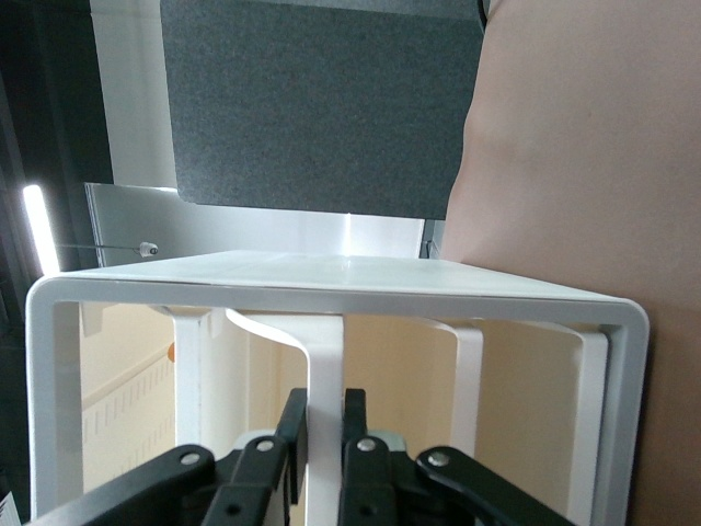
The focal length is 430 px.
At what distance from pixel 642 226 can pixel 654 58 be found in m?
0.087

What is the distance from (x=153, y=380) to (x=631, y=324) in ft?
0.992

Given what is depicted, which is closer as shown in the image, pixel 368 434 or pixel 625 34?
pixel 368 434

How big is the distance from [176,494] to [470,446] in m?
0.143

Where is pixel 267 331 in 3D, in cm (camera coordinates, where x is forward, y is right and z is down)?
(17.9, -3.6, 2.7)

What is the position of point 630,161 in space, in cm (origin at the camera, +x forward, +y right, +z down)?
(23.1, 15.1, -5.8)

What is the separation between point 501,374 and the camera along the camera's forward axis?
221mm

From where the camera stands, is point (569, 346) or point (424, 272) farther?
point (424, 272)

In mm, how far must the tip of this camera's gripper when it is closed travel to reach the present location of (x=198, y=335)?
78

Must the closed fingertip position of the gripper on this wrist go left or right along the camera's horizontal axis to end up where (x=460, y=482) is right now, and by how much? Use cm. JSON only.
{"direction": "right", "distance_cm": 3.6}

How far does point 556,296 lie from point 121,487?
18.6 cm

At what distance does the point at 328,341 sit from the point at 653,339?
0.160 metres

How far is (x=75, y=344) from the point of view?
0.208 m

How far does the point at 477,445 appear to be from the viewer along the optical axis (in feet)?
0.747

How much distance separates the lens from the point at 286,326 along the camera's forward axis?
181 millimetres

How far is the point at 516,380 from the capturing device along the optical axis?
0.733 ft

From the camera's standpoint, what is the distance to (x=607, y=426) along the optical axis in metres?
0.209

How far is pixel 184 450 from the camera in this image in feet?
0.364

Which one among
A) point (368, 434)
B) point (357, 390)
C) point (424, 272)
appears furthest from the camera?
point (424, 272)

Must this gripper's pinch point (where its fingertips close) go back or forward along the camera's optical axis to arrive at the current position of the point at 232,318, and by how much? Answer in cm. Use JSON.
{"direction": "forward", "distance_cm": 2.9}

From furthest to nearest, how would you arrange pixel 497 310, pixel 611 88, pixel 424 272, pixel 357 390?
pixel 424 272 > pixel 611 88 > pixel 497 310 > pixel 357 390

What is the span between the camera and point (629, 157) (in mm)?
232

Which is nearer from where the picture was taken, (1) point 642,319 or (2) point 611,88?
(1) point 642,319

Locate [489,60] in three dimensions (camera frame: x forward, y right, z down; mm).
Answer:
(493, 158, -242)

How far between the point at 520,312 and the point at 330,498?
11.6 centimetres

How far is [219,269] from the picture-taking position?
253 mm

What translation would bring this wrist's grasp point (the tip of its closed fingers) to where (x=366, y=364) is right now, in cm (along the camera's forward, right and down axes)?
(11.3, 1.8, 0.1)
